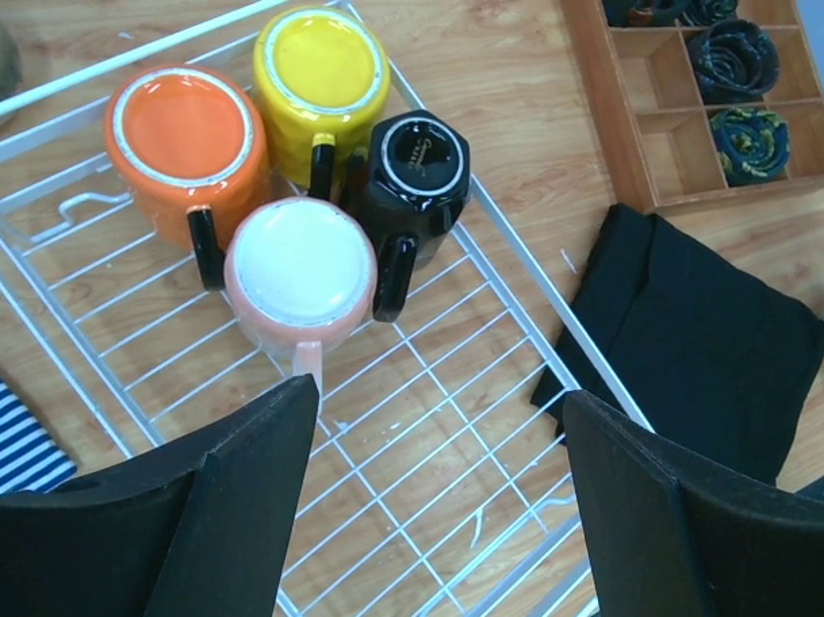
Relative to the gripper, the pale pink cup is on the left.
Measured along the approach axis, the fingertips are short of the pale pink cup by 12.9 centimeters.
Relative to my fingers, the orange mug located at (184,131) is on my left.
